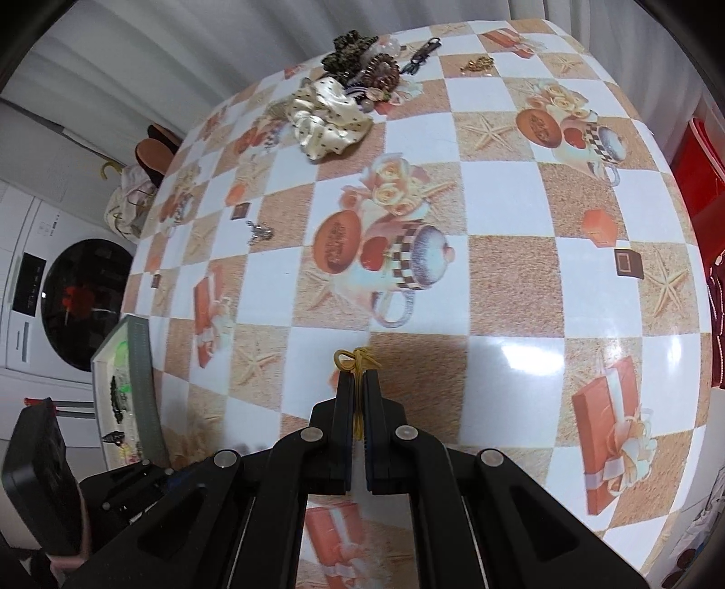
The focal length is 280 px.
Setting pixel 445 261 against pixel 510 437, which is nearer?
pixel 510 437

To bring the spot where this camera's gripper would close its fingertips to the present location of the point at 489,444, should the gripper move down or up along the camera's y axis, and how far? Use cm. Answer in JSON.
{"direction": "down", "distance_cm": 4.4}

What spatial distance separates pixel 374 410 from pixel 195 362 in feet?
0.770

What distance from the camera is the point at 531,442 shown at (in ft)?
0.414

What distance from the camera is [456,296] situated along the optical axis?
16.6cm

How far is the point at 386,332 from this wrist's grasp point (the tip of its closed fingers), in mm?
57

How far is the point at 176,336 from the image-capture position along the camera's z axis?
0.897ft

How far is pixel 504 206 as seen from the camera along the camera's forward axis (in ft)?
0.536

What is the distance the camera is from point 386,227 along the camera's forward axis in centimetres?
19.7

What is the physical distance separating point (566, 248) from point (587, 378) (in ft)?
0.274

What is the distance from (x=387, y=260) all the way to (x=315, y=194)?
0.100 meters

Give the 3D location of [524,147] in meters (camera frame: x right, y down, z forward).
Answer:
(0.134, -0.128, 0.164)

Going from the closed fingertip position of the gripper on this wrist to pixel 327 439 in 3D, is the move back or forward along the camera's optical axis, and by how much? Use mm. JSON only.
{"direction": "back", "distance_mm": 51}

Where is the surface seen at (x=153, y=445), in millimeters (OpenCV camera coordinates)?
(-238, 162, 235)

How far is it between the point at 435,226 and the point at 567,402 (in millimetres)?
144

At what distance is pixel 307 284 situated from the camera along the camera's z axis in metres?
0.212

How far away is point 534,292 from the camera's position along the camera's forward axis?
14.6 cm

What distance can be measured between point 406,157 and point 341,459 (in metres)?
0.219

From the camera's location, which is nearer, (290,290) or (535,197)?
(535,197)

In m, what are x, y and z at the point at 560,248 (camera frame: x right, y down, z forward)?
(0.133, -0.039, 0.142)

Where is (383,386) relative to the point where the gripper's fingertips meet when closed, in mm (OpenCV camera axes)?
(17, 13, 43)

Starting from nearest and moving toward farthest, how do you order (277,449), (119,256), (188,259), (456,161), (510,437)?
(277,449), (510,437), (456,161), (188,259), (119,256)

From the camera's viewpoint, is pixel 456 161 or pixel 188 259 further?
pixel 188 259

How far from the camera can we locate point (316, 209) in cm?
22.7

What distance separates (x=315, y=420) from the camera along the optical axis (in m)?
0.091

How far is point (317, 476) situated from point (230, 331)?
20.1cm

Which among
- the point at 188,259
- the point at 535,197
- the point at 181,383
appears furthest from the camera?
the point at 188,259
